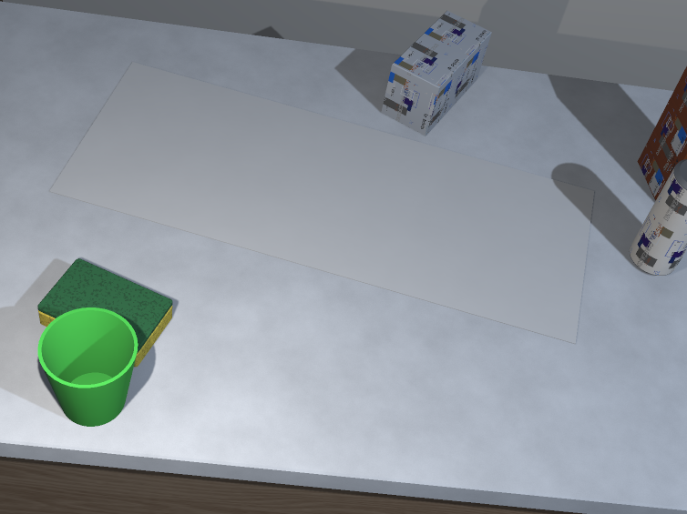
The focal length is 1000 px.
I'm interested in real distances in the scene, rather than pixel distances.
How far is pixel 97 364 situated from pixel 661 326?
1.884ft

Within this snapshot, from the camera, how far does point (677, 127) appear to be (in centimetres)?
111.2

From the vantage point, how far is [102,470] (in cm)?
149.9

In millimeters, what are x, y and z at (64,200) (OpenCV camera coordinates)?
(-291, -59, 1038)

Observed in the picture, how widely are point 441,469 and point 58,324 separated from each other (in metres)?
0.36

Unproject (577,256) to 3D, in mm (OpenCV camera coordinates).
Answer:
(255, -1, 1089)

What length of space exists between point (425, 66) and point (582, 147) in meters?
0.22

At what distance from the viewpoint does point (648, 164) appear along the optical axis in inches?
46.34

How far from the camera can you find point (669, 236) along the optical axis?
1.04 metres

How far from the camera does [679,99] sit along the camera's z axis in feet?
3.63

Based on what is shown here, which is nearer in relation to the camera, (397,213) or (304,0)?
(397,213)

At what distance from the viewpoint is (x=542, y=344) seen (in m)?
1.01

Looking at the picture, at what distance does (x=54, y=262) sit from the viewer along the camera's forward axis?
98.5cm

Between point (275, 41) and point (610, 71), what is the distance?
680 mm

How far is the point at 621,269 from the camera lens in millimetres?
1086

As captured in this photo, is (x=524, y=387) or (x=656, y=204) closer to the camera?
(x=524, y=387)

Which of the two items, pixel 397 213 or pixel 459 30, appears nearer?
pixel 397 213
